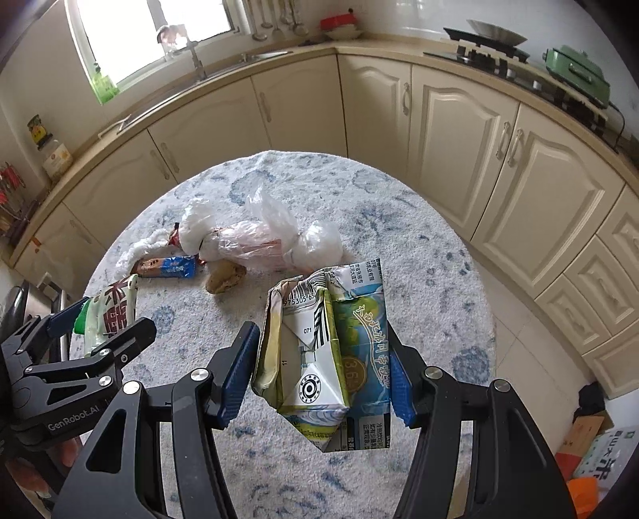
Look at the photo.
| the point at 479,95 depth estimate | 49.3 cm |
| round table pixel | 431,303 |
| further back: the point at 385,96 or the point at 451,336 | the point at 385,96 |
